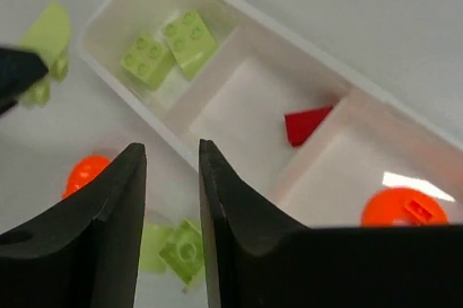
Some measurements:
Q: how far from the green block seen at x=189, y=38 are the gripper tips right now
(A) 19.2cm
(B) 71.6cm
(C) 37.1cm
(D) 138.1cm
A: A
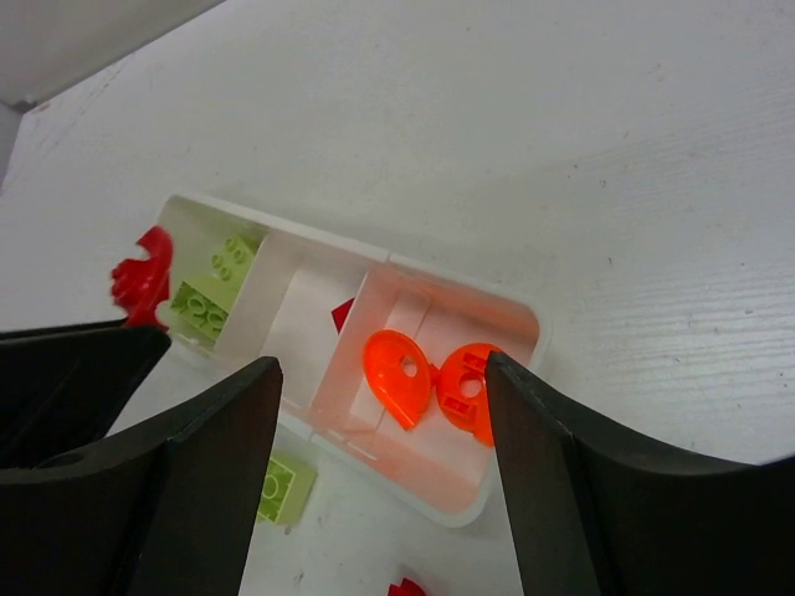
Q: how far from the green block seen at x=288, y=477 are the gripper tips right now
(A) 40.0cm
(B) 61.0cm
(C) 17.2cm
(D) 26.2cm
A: C
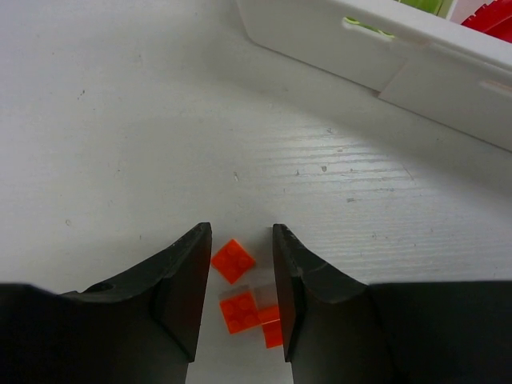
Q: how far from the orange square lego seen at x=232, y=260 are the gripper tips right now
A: 1.6cm.
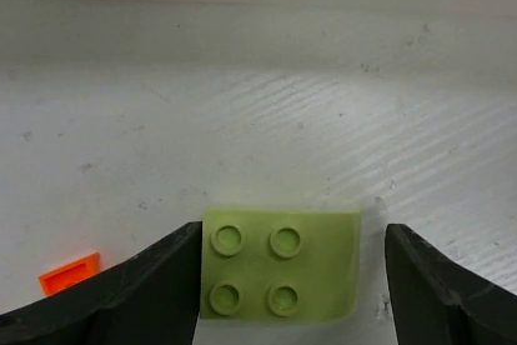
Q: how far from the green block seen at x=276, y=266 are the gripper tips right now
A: 1.7cm.
